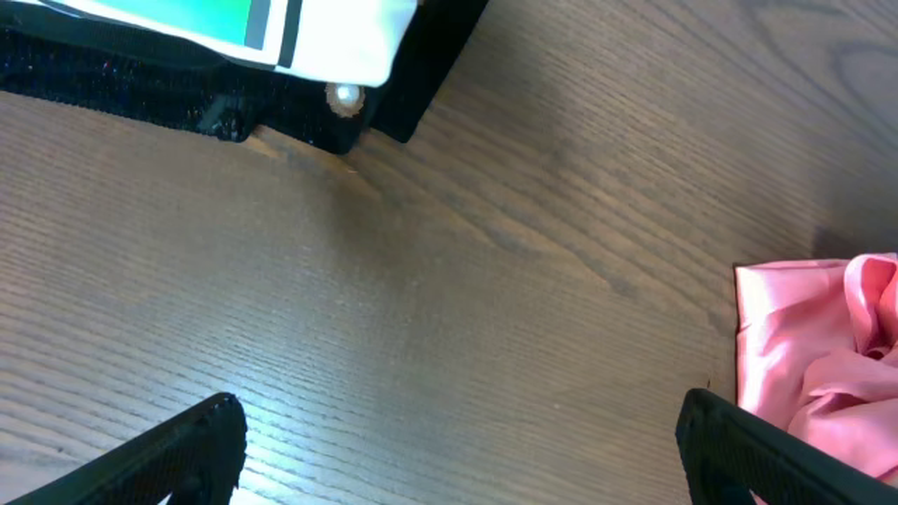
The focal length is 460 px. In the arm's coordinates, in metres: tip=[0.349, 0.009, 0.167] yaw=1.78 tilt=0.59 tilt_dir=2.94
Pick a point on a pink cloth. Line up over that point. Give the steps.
Pink cloth: pixel (818, 309)
Going straight down, the gripper lands at: (371, 334)
Error right in the image ≈ 0.323 m
Error up in the image ≈ 0.015 m
Image right, in the arm's axes = (cos(yaw), sin(yaw)) = (cos(1.78), sin(1.78)) = (-0.208, 0.978)
Image up, in the arm's axes = (-sin(yaw), cos(yaw)) = (-0.978, -0.208)
Move = error right · image right + error up · image up = 0.323 · (-0.208, 0.978) + 0.015 · (-0.978, -0.208) = (-0.082, 0.313) m
New position = tip + move = (0.349, 0.009) + (-0.082, 0.313) = (0.267, 0.322) m
Length of the move = √((-0.082)² + 0.313²) = 0.324 m
Lined up already (within 0.02 m)? 0.324 ≥ 0.02, so no
